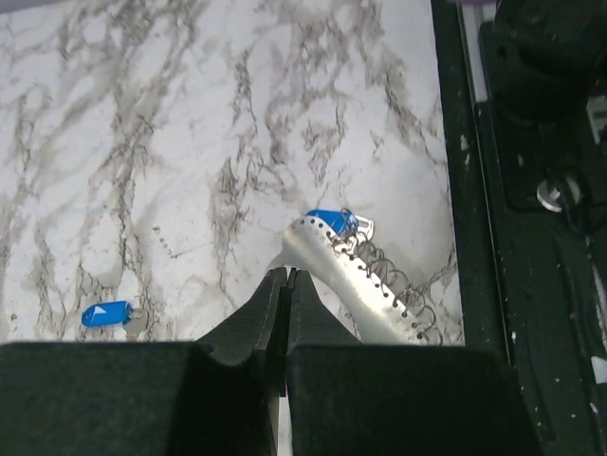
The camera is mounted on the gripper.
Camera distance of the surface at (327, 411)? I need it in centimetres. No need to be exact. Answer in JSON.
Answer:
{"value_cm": 3}
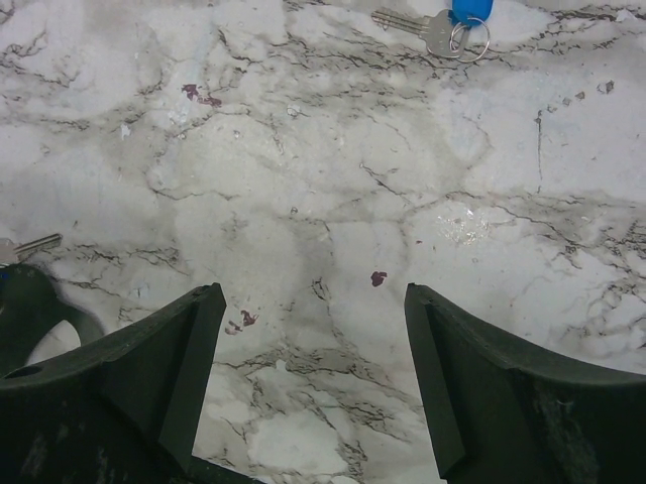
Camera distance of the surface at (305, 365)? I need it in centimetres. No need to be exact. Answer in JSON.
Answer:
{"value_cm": 23}
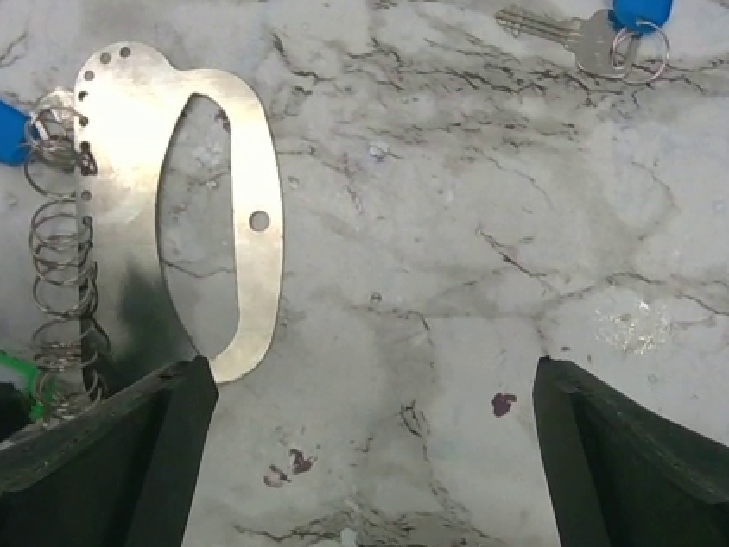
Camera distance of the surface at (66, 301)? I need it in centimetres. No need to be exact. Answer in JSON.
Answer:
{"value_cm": 28}
